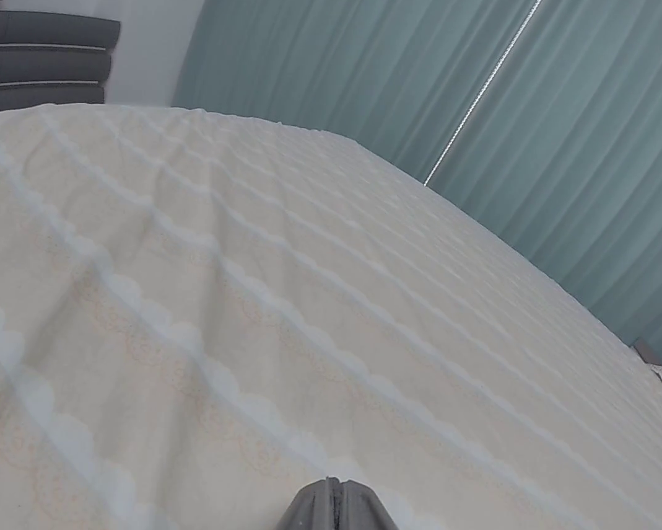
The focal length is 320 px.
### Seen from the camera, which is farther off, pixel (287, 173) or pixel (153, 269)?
pixel (287, 173)

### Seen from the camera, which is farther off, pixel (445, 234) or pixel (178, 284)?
pixel (445, 234)

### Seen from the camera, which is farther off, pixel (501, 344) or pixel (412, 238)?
pixel (412, 238)

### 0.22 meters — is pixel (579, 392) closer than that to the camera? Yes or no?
no

